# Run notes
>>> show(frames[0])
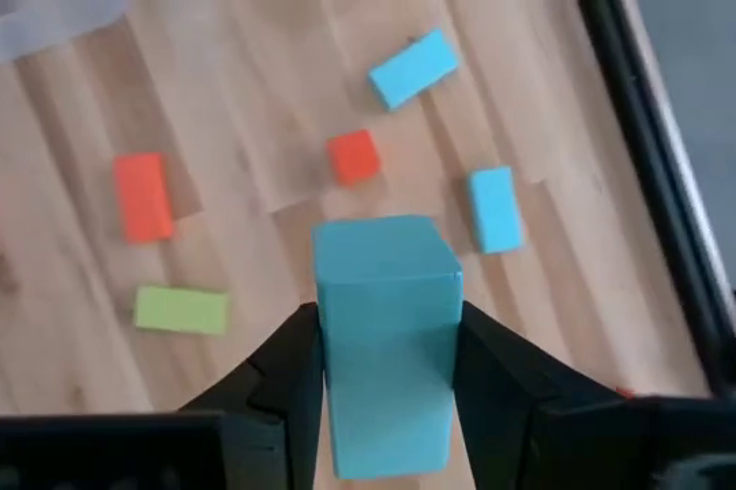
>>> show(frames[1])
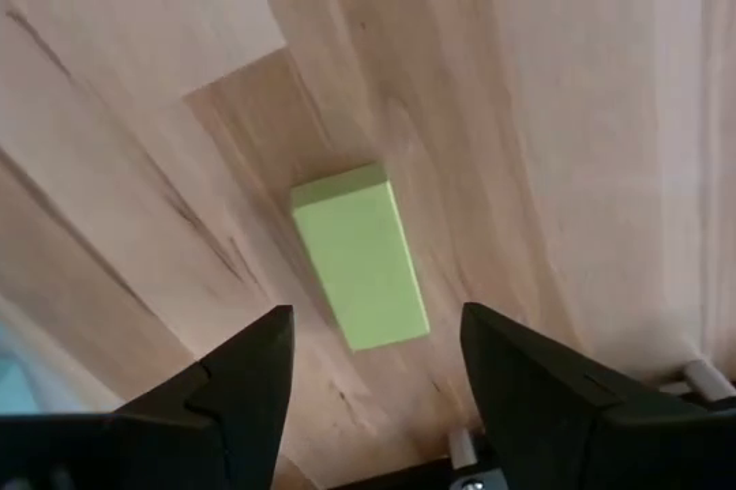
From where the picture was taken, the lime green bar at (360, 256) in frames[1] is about 5.3 in away.
